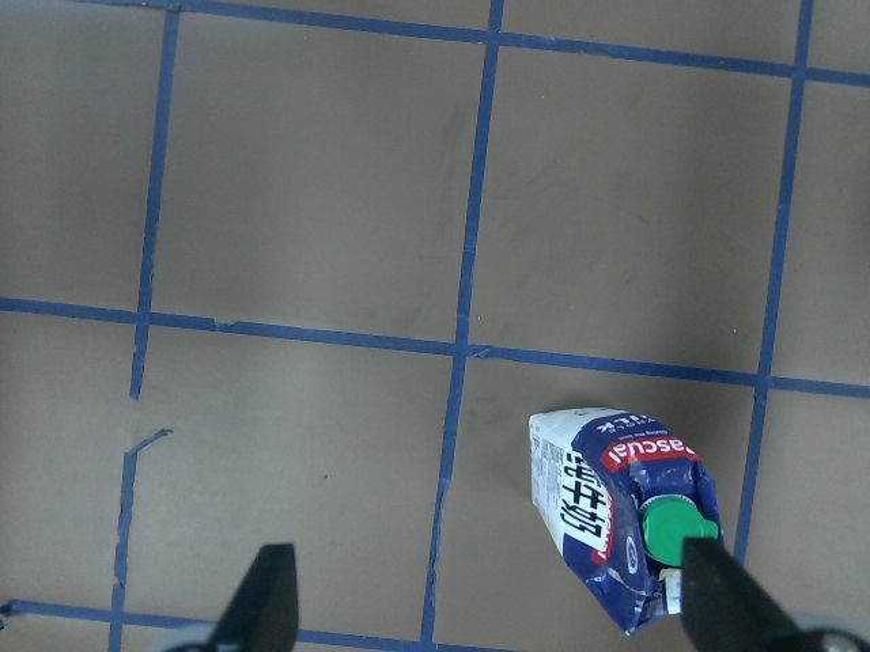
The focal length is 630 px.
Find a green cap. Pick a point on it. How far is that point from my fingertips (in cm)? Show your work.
Where the fingertips would meet: pixel (484, 553), depth ≈ 16.0 cm
Green cap: pixel (672, 516), depth ≈ 30.7 cm
Forward = object depth - fingertip depth = 30.7 - 16.0 = 14.7 cm
Right of the fingertips ≈ 10.2 cm
Down from the fingertips ≈ 3.5 cm
Total distance = √(forward² + right² + down²) = √(14.7² + 10.2² + 3.5²) = 18.2 cm
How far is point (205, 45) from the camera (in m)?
0.48
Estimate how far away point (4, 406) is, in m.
0.49
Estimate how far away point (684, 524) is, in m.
0.31
